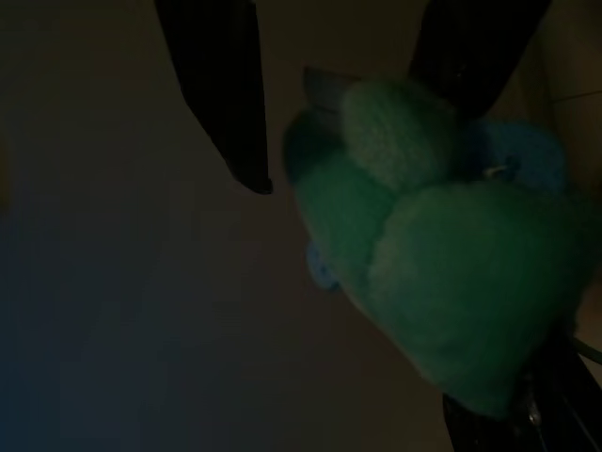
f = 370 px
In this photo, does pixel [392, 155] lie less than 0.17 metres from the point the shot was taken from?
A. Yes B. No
A

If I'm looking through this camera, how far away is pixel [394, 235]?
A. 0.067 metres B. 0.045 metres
A

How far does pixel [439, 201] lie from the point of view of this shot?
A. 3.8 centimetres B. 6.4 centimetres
B

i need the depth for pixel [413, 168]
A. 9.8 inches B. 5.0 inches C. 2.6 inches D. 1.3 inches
C

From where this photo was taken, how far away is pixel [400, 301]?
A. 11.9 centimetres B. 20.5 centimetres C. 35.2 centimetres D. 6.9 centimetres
D

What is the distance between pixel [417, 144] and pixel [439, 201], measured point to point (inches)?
0.4 inches.

